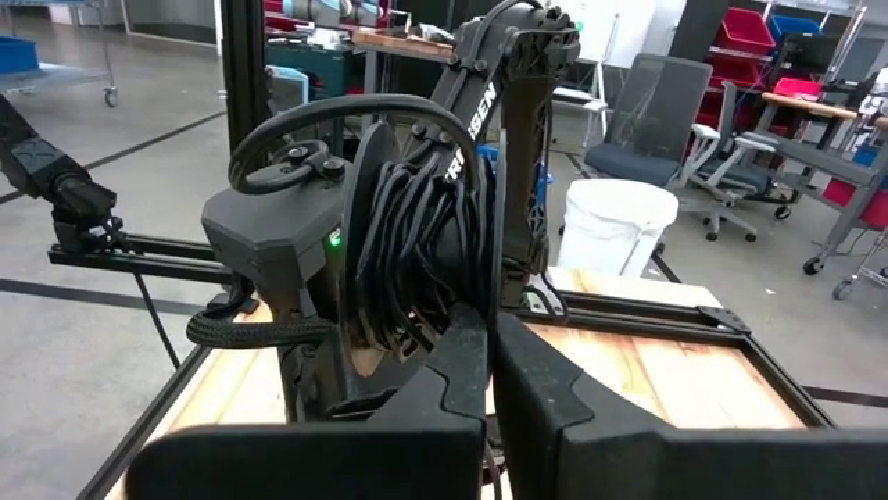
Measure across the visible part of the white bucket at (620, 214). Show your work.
Actual size ≈ 37.7 cm
Edges: (565, 220), (661, 234)
Apparent size = √((661 - 565)² + (234 - 220)²) = 97 px
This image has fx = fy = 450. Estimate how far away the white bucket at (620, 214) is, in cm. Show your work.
Distance from the camera = focal length × actual size / apparent size = 450 × 37.7 / 97 = 174.9 cm
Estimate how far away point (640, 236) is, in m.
1.719
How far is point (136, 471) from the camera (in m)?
0.035
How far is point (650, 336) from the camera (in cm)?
66.3
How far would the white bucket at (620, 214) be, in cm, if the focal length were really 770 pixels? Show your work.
Distance from the camera = focal length × actual size / apparent size = 770 × 37.7 / 97 = 299.3 cm
